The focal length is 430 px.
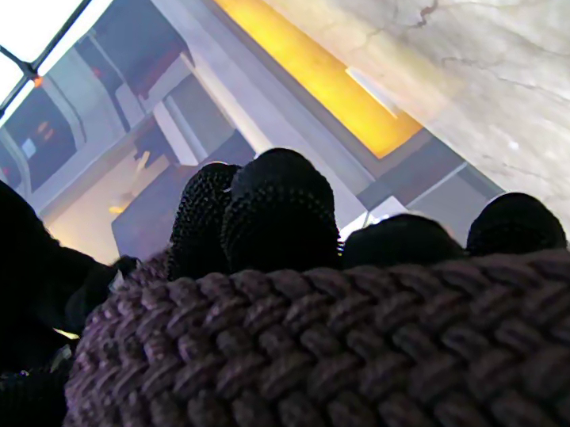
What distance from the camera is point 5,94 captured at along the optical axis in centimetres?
101.2

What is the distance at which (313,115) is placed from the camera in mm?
604

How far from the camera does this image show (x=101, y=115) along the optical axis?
86.4 centimetres

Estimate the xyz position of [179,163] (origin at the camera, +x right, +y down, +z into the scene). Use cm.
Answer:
(-16.4, -7.6, 68.6)

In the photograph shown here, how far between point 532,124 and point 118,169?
0.651 meters

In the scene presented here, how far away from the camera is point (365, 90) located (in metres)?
0.586

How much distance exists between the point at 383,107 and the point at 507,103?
0.916 feet

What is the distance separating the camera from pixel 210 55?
30.75 inches

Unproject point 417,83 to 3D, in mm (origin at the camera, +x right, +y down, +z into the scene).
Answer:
(126, -123, 418)

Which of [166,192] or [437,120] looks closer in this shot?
[437,120]

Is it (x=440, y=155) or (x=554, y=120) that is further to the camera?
(x=440, y=155)

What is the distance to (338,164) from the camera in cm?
54.7

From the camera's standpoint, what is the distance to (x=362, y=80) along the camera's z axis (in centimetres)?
59.1

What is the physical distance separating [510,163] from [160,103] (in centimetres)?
60.6

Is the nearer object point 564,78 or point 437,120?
point 564,78

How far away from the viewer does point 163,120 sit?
2.493 feet

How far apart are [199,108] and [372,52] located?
35.0 cm

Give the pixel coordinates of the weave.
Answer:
[433, 371]
